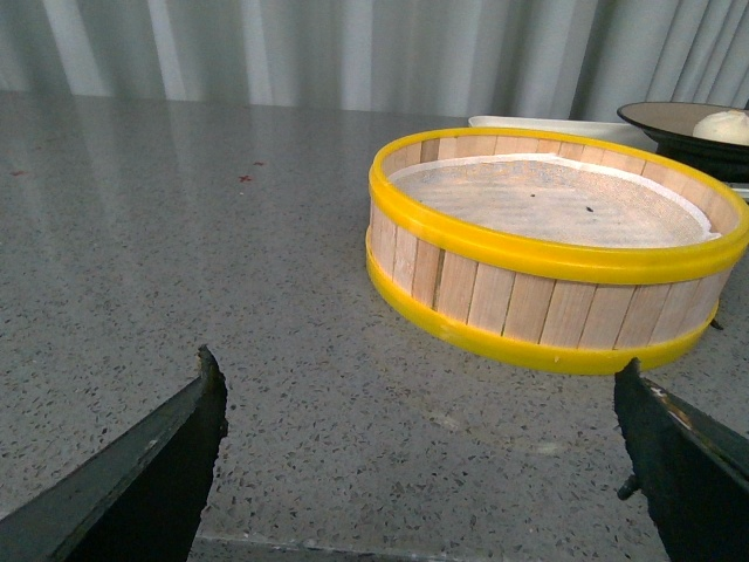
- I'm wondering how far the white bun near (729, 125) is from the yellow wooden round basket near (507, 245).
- ~32.9 cm
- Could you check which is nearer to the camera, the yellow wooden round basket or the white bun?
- the yellow wooden round basket
